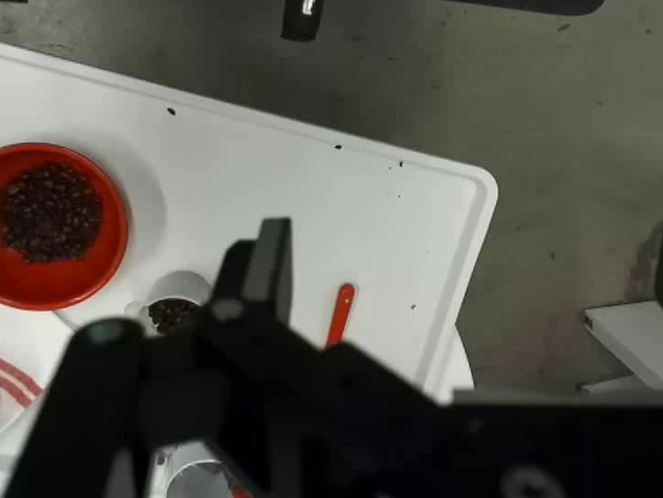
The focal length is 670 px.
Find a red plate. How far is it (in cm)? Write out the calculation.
Position in the image: (52, 285)
Edges: (35, 143), (35, 309)
Size in pixels = 309 - 143 = 166 px
True size ≈ 16.4 cm
Depth = focal length * true size / size in pixels = 670 * 16.4 / 166 = 66.2 cm
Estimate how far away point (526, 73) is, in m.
1.542
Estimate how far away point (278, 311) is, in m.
0.126
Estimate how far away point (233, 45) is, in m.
1.449
